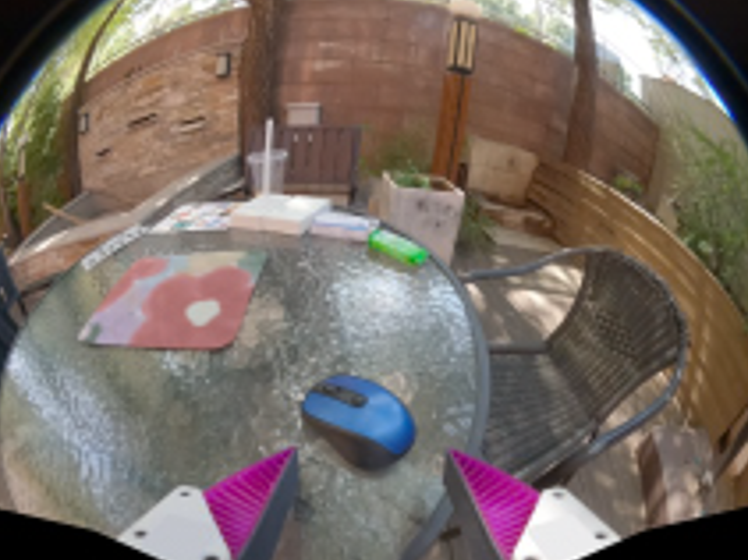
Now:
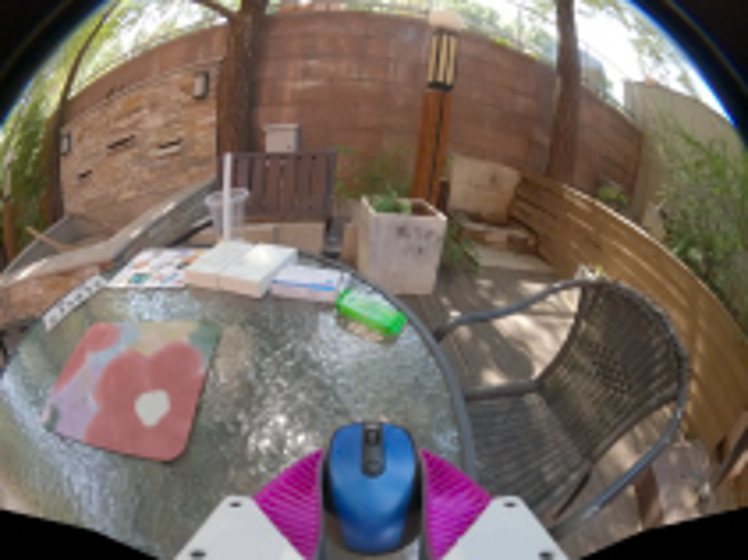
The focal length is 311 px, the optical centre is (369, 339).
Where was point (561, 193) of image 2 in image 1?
[578, 178]
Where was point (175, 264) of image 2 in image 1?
[217, 212]
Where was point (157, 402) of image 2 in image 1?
[208, 308]
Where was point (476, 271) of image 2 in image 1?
[493, 249]
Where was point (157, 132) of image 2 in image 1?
[178, 111]
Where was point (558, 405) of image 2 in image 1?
[565, 366]
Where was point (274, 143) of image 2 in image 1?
[297, 120]
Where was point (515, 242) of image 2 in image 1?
[532, 224]
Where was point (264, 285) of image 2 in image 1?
[304, 225]
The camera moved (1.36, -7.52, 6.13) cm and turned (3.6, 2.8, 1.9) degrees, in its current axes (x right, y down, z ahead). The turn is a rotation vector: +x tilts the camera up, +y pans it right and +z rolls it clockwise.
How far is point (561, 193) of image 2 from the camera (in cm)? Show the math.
Same point in image 1: (578, 178)
Lens distortion: too large to triangulate
Depth ≈ 225.3 cm
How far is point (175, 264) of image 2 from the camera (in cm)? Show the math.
Same point in image 1: (217, 212)
Lens distortion: too large to triangulate
Depth ≈ 49.1 cm
